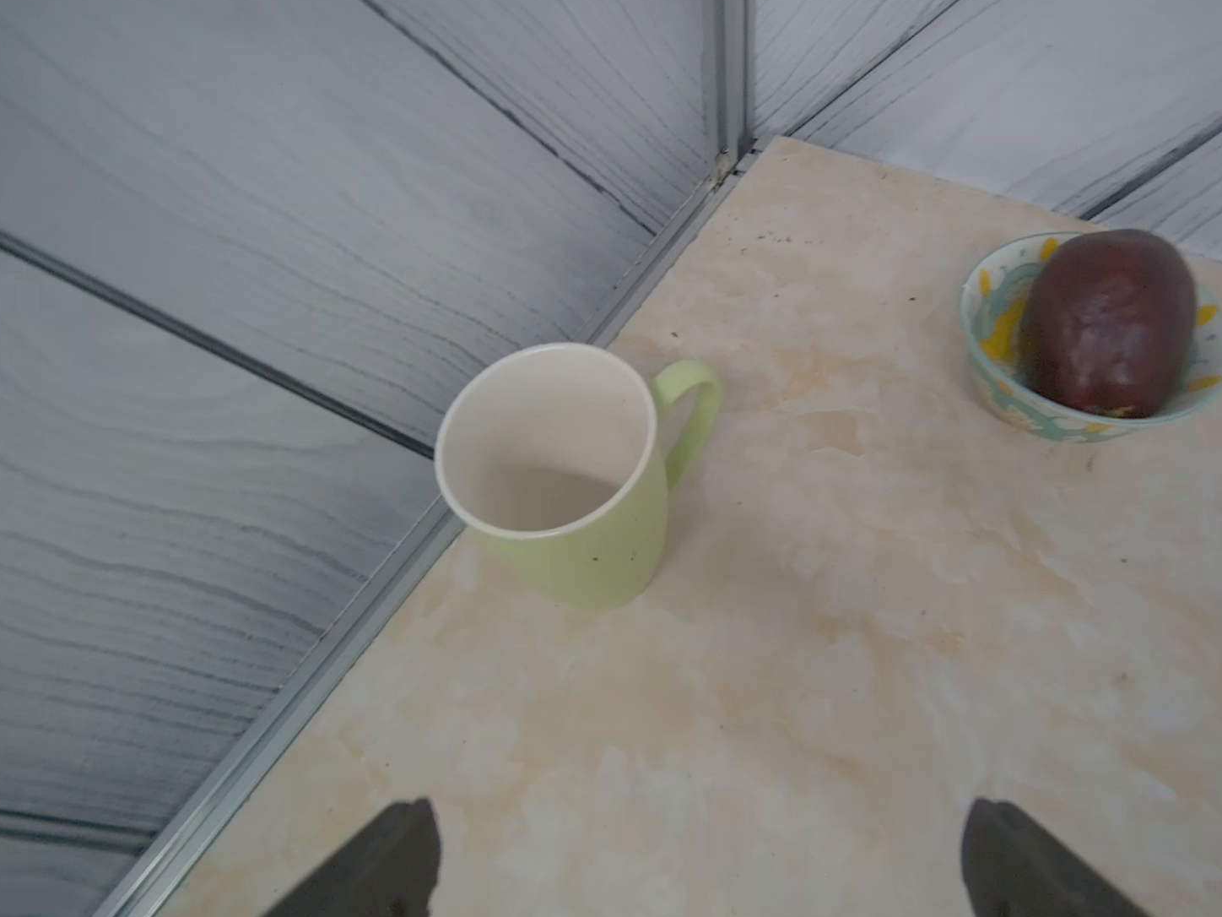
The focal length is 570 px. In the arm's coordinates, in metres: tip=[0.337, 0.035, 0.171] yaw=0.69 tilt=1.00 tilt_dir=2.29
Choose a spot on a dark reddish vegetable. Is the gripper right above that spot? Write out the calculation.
Dark reddish vegetable: pixel (1110, 317)
Going straight down, the gripper lands at: (692, 825)
Offset right in the image: about 0.189 m
Offset up in the image: about 0.181 m
Image right, in the arm's axes = (cos(yaw), sin(yaw)) = (cos(0.69), sin(0.69)) = (0.771, 0.637)
Image up, in the arm's axes = (-sin(yaw), cos(yaw)) = (-0.637, 0.771)
Move = offset right * image right + offset up * image up = 0.189 * (0.771, 0.637) + 0.181 * (-0.637, 0.771) = (0.030, 0.260) m
New position = tip + move = (0.337, 0.035) + (0.030, 0.260) = (0.367, 0.295) m
Length of the move = sqrt(0.030^2 + 0.260^2) = 0.262 m
Lined up (within 0.02 m)? 0.262 >= 0.02, so no
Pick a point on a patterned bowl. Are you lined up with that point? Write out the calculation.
Patterned bowl: pixel (997, 289)
Going straight down, the gripper lands at: (692, 825)
Offset right in the image: about 0.166 m
Offset up in the image: about 0.231 m
Image right, in the arm's axes = (cos(yaw), sin(yaw)) = (cos(0.69), sin(0.69)) = (0.771, 0.637)
Image up, in the arm's axes = (-sin(yaw), cos(yaw)) = (-0.637, 0.771)
Move = offset right * image right + offset up * image up = 0.166 * (0.771, 0.637) + 0.231 * (-0.637, 0.771) = (-0.019, 0.284) m
New position = tip + move = (0.337, 0.035) + (-0.019, 0.284) = (0.318, 0.319) m
Length of the move = sqrt((-0.019)^2 + 0.284^2) = 0.285 m
Lined up (within 0.02 m)? 0.285 >= 0.02, so no
